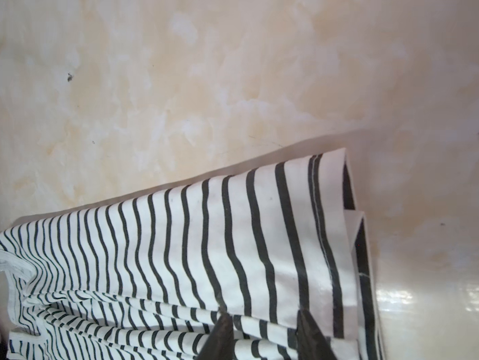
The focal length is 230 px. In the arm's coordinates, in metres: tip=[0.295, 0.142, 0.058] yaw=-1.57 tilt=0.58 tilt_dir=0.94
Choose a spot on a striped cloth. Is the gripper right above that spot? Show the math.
Striped cloth: at (125, 275)
Spot straight below the gripper: (293, 280)
Gap right in the picture ≈ -0.164 m
Gap up in the picture ≈ -0.037 m (measured in the arm's xy plane; from this camera angle, the point appears above the landing spot)
Picture right, in the arm's axes = (cos(yaw), sin(yaw)) = (cos(-1.57), sin(-1.57)) = (0.001, -1.000)
Picture up, in the arm's axes = (-sin(yaw), cos(yaw)) = (1.000, 0.001)
Move = gap right × picture right + gap up × picture up = -0.164 × (0.001, -1.000) + (-0.037) × (1.000, 0.001) = (-0.037, 0.164) m
Goal = tip + move = (0.295, 0.142) + (-0.037, 0.164) = (0.258, 0.306) m
Length of the move = √((-0.037)² + 0.164²) = 0.168 m
Lined up (within 0.02 m)? 0.168 ≥ 0.02, so no
